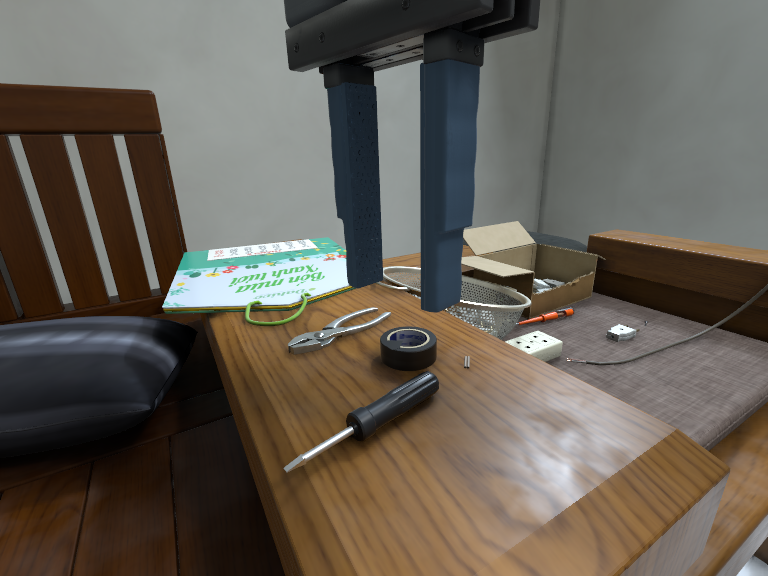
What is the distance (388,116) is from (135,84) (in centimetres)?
100.0

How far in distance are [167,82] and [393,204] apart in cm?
104.2

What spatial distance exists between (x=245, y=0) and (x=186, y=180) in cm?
68.5

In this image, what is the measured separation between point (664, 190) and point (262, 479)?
7.338 feet

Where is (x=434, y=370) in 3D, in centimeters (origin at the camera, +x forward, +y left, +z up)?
(32.6, -4.3, -7.1)

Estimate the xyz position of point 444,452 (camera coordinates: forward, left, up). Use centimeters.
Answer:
(23.6, -3.7, -10.2)

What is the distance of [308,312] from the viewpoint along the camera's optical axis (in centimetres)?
45.7

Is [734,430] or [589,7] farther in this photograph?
[589,7]

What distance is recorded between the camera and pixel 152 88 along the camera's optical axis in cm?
131.7

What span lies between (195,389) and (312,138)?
4.382ft

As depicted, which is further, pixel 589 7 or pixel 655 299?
pixel 589 7

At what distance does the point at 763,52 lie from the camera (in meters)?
1.476

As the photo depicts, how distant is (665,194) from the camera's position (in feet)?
6.077

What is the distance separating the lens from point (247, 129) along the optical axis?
4.920ft

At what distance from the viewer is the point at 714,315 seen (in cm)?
68.0

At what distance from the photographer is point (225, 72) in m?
1.412

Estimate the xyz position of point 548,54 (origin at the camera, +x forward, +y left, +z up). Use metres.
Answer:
(2.171, -0.937, 1.330)

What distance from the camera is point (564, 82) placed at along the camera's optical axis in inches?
85.82

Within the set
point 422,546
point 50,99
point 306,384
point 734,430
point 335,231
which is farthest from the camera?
point 335,231

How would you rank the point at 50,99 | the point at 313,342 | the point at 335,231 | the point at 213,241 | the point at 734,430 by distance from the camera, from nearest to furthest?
1. the point at 313,342
2. the point at 734,430
3. the point at 50,99
4. the point at 213,241
5. the point at 335,231

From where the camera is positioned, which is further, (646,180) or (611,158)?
(611,158)

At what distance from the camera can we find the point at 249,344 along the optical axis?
383mm

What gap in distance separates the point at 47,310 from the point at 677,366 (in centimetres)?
109.6
